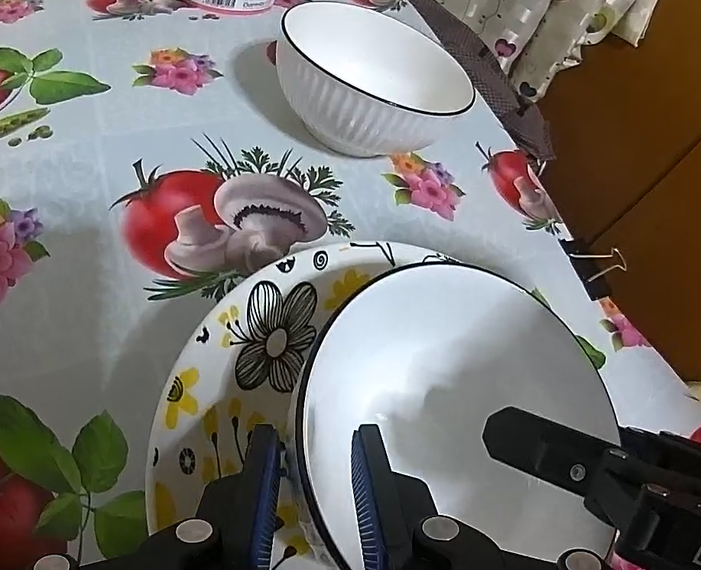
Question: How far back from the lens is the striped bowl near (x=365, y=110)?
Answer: The distance from the camera to the striped bowl near (x=365, y=110) comes out to 21.9 centimetres.

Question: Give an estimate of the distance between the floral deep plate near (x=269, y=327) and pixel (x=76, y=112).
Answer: A straight line from the floral deep plate near (x=269, y=327) to pixel (x=76, y=112) would be 18.2 centimetres long.

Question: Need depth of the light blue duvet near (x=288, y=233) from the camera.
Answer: This photo doesn't show any light blue duvet.

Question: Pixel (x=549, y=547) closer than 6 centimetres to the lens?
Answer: no

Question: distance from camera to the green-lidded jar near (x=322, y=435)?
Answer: The camera can't see the green-lidded jar from here.

